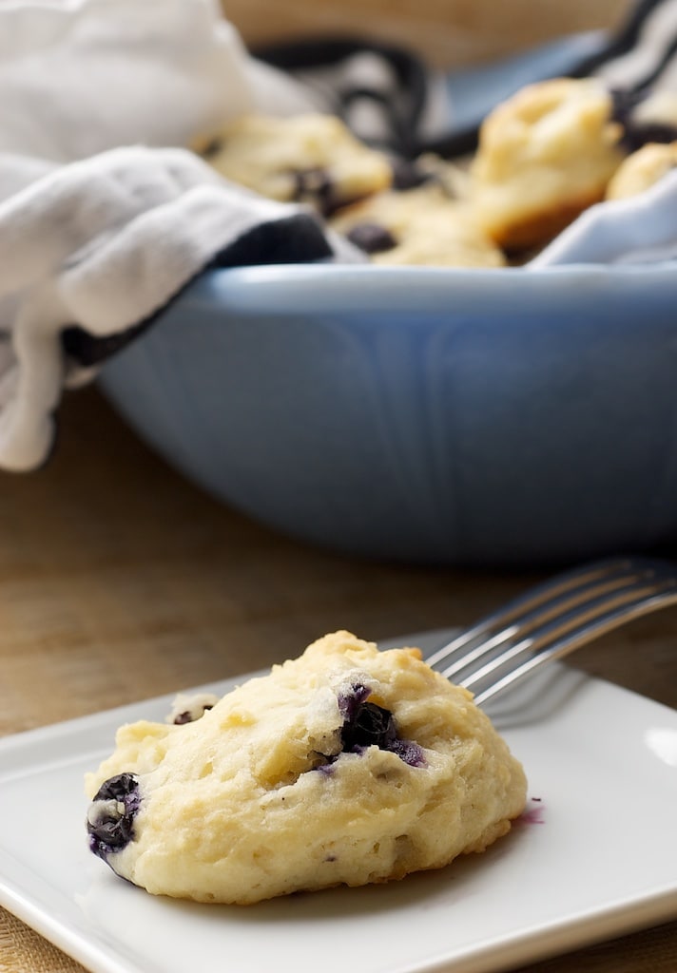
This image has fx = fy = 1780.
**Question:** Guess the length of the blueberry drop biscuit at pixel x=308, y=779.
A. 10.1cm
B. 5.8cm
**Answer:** B

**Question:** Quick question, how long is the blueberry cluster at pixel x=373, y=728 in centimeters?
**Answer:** 1.5cm

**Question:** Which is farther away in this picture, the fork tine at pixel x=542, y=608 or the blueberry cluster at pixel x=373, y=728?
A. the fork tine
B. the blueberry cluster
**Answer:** A

